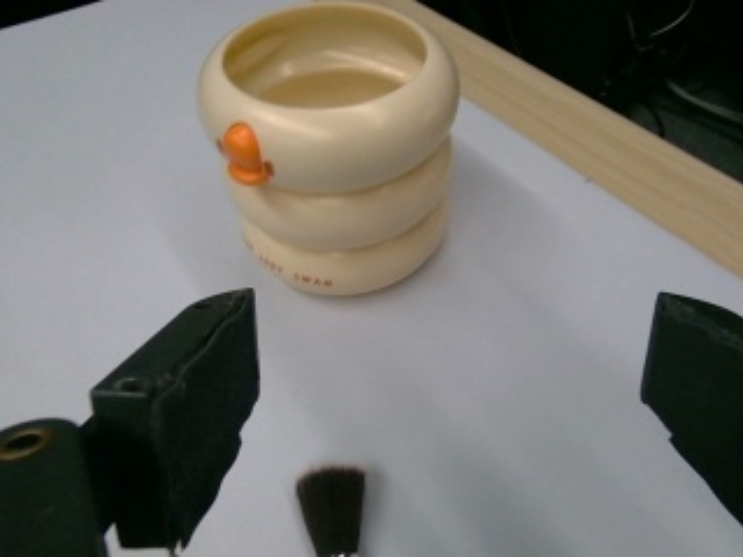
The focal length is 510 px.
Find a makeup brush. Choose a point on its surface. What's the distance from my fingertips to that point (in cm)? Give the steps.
Where the fingertips would meet: at (440, 307), depth ~ 11.2 cm
Makeup brush: at (330, 483), depth ~ 17.4 cm
Forward = object depth - fingertip depth = 17.4 - 11.2 = 6.2 cm
Right of the fingertips ~ -3.3 cm
Down from the fingertips ~ 6.5 cm
Distance = sqrt(forward**2 + right**2 + down**2) = sqrt(6.2**2 + (-3.3)**2 + 6.5**2) = 9.6 cm
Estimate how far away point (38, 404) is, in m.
0.211
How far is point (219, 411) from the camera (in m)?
0.080
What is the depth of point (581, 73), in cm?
131.7
